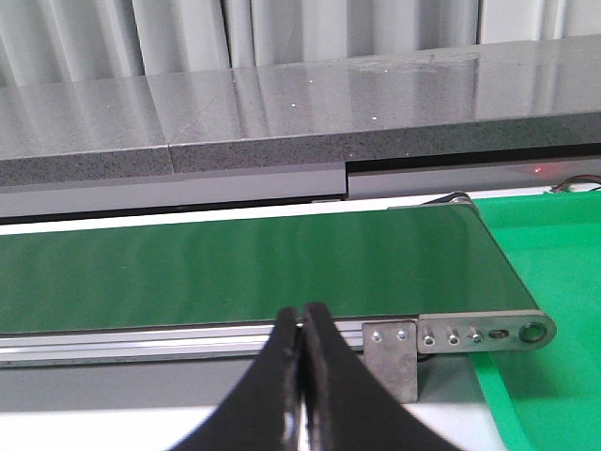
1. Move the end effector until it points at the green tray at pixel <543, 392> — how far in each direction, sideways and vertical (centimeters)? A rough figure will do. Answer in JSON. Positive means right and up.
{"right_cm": 16, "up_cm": -15}
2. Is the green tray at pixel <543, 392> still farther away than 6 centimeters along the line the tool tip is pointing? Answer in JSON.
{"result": true}
